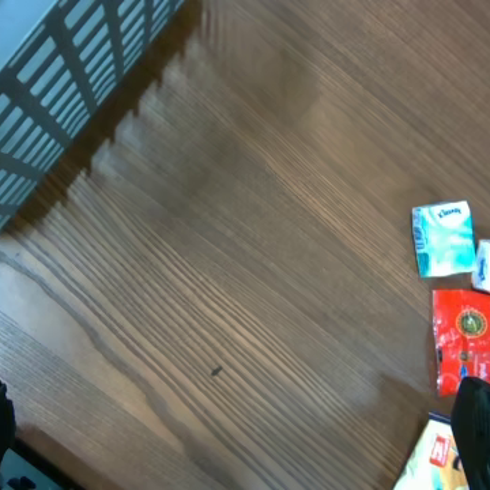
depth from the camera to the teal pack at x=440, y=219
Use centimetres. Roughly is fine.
44 cm
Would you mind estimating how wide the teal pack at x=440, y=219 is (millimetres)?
56 mm
